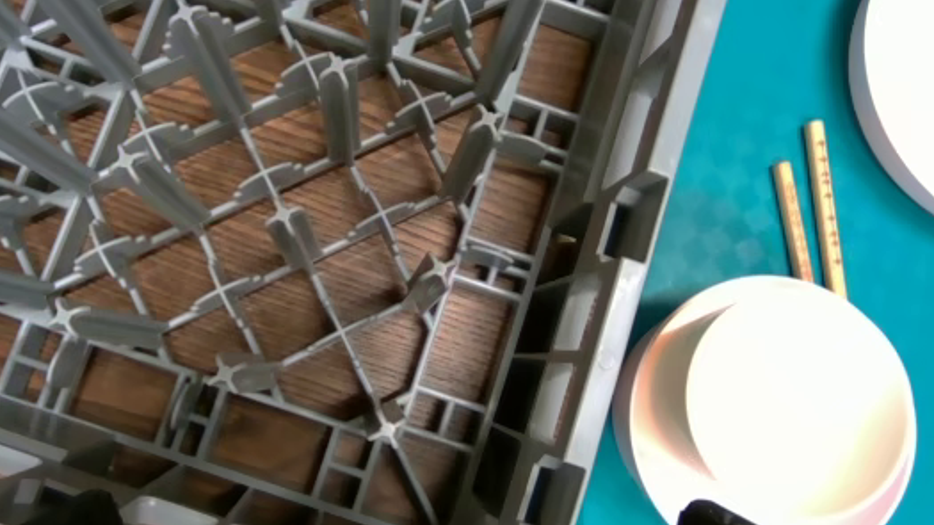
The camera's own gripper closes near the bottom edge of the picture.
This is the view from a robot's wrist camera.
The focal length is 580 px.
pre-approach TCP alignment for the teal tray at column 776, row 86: right: 192 mm / up: 50 mm
